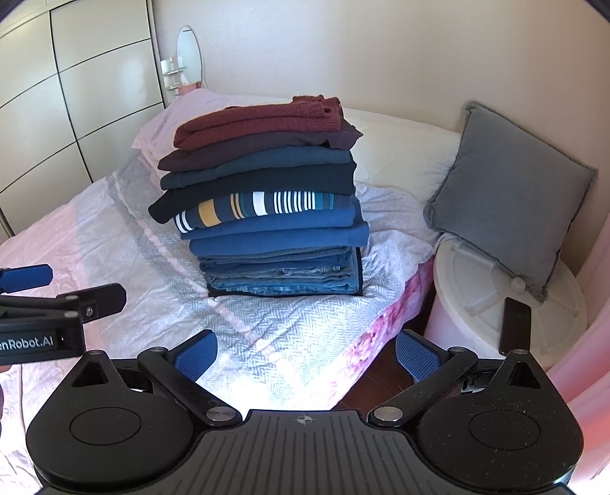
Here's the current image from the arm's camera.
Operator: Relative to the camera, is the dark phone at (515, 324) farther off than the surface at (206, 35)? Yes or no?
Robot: no
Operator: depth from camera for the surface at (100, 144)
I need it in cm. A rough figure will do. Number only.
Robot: 164
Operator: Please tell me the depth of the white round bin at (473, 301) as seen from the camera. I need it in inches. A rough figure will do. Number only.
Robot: 20
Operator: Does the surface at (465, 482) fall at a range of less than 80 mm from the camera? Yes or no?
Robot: yes
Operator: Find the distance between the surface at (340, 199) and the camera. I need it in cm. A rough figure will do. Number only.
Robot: 42
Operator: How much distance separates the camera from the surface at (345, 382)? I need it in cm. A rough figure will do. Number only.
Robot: 66
